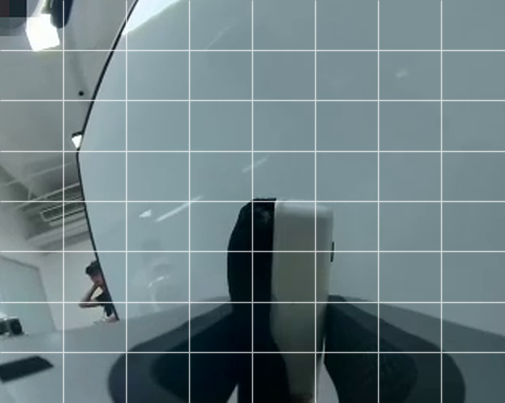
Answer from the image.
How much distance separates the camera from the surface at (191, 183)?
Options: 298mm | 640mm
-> 298mm
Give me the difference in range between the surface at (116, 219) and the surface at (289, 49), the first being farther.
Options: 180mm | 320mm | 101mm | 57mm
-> 320mm
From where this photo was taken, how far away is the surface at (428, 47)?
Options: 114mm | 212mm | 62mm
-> 114mm
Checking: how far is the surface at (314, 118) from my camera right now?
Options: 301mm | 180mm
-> 180mm
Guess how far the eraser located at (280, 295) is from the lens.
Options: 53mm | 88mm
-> 88mm
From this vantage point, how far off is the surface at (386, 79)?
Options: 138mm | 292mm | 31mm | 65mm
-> 138mm
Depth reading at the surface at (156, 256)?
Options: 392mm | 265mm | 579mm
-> 392mm
